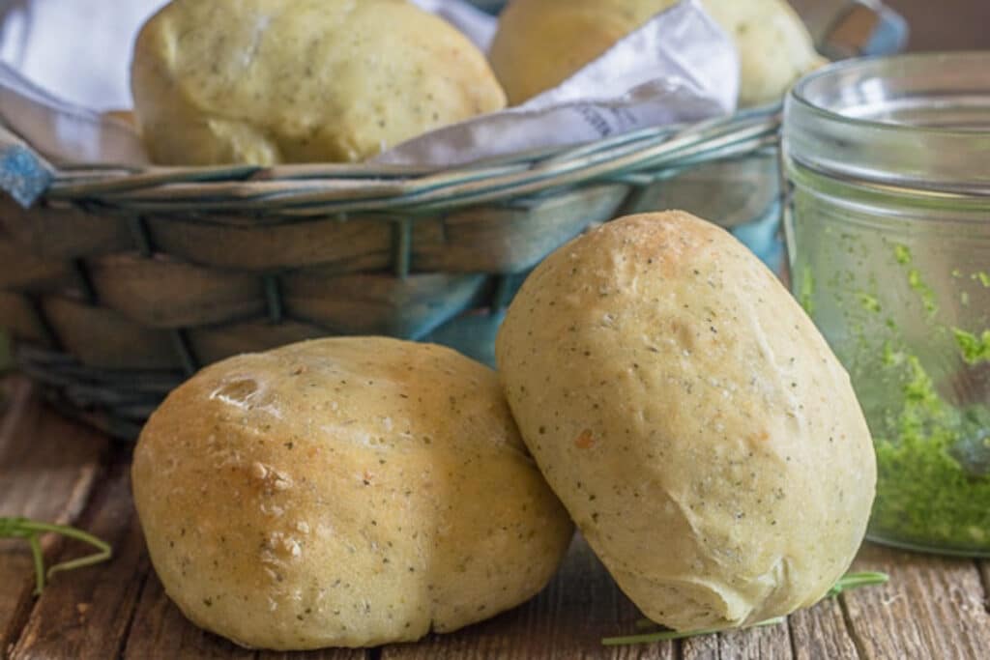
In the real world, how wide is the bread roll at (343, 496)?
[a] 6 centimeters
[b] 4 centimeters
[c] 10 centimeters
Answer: [a] 6 centimeters
